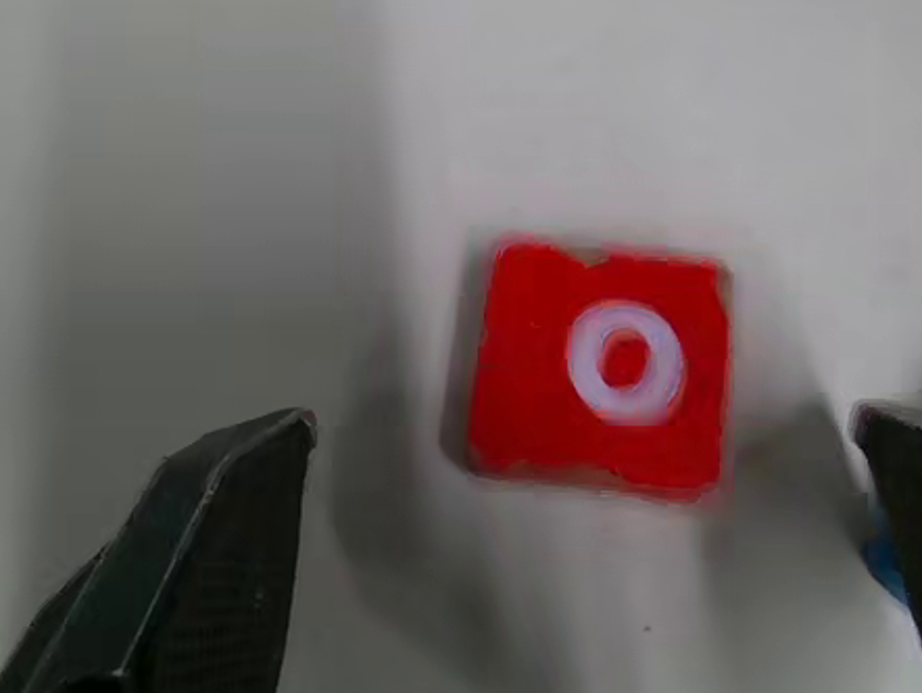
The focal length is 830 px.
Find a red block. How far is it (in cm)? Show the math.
Position in the image: (603, 355)
Opposite edges: (478, 353), (726, 383)
Size in pixels = sqrt((726 - 478)^2 + (383 - 353)^2) = 250 px
Physical size: about 3.3 cm
Distance from the camera = focal length * physical size / size in pixels = 830 * 3.3 / 250 = 11.0 cm
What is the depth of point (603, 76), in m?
0.130
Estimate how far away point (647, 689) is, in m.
0.105
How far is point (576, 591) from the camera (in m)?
0.108
